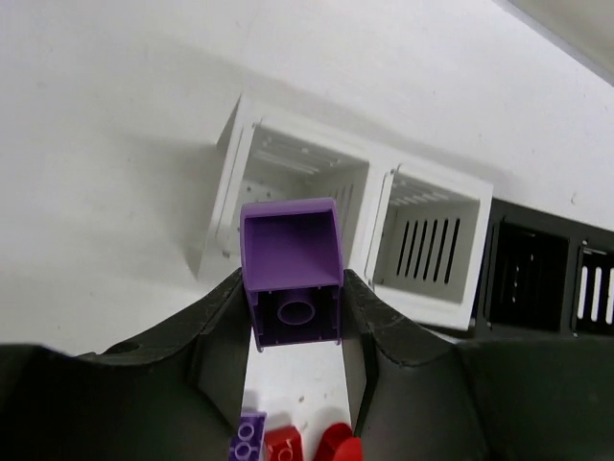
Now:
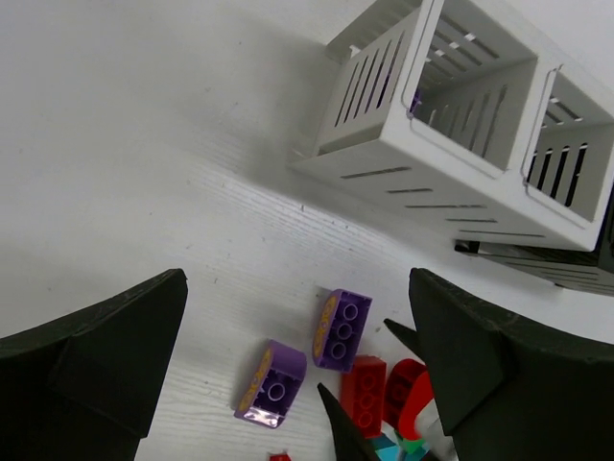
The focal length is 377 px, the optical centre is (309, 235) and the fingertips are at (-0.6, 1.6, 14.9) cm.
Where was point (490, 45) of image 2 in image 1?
[327, 154]
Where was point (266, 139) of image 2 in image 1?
[163, 244]
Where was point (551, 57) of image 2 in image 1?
[385, 160]
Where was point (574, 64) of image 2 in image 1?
[414, 160]
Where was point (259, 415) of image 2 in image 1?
out of view
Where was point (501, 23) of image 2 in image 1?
[321, 143]
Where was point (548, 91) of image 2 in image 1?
[387, 190]
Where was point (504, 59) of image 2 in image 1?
[345, 162]
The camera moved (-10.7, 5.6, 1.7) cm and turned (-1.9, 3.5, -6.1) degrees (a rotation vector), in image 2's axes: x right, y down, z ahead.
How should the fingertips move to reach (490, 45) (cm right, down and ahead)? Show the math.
Same point in image 1: (327, 154)
Lens distortion: small
Without the rotation = (327, 154) rotated by (1.9, -3.5, 6.1) degrees = (313, 142)
Parallax in x = 313 - 490 = -177 px
Pixels from centre = 313 - 309 = 4 px
Depth = (focal length * move right - pixels from centre * move ahead) / parallax = (377 * (-10.7) - 4 * 1.7) / (-177) = (-4033.9 - 6.8) / (-177) = -4040.7 / (-177) = 22.8 cm
Right of the camera ~ 11.1 cm
Down from the camera ~ -11.7 cm
Offset = (right, down, depth) - fingertips = (11.1, -11.7, 22.8) - (-0.6, 1.6, 14.9) = (11.7, -13.3, 7.9) cm
Is that point where the fingertips would close? no
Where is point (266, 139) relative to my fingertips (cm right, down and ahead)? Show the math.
Same point in image 1: (163, 244)
Lens distortion: small
Without the rotation = (163, 244) rotated by (1.9, -3.5, 6.1) degrees = (136, 214)
Parallax in x = 136 - 266 = -130 px
Pixels from centre = 136 - 309 = -173 px
Depth = (focal length * move right - pixels from centre * move ahead) / parallax = (377 * (-10.7) - (-173) * 1.7) / (-130) = (-4033.9 - (-294.1)) / (-130) = -3739.8 / (-130) = 28.8 cm
Right of the camera = (x - centre x) * depth / focal length = (266 - 309) * 28.8 / 377 = -3.3 cm
Down from the camera = (y - centre y) * depth / focal length = (139 - 235) * 28.8 / 377 = -7.3 cm
Offset = (right, down, depth) - fingertips = (-3.3, -7.3, 28.8) - (-0.6, 1.6, 14.9) = (-2.7, -8.9, 13.9) cm
Is that point where the fingertips would close? no
